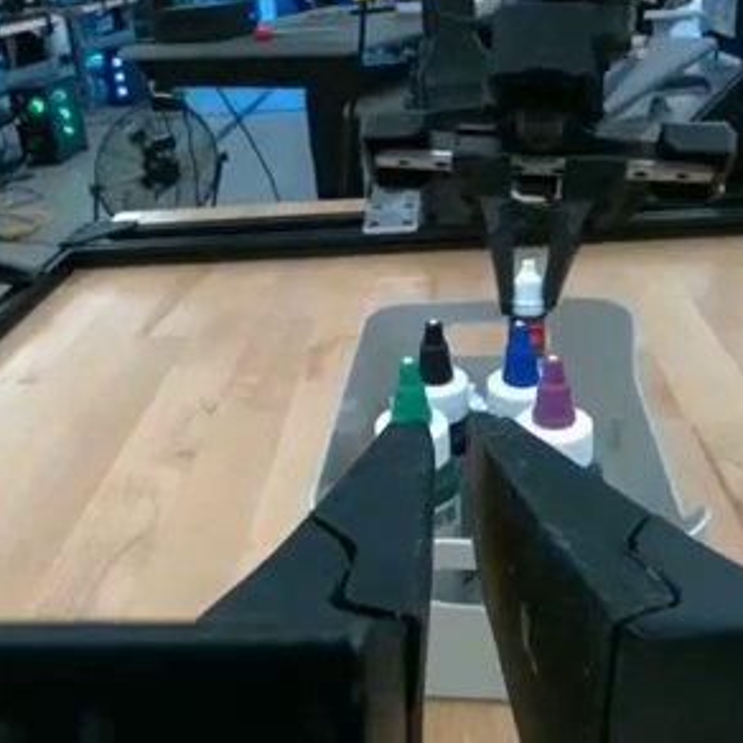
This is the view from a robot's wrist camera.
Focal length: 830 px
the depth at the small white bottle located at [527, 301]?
Approx. 395 millimeters

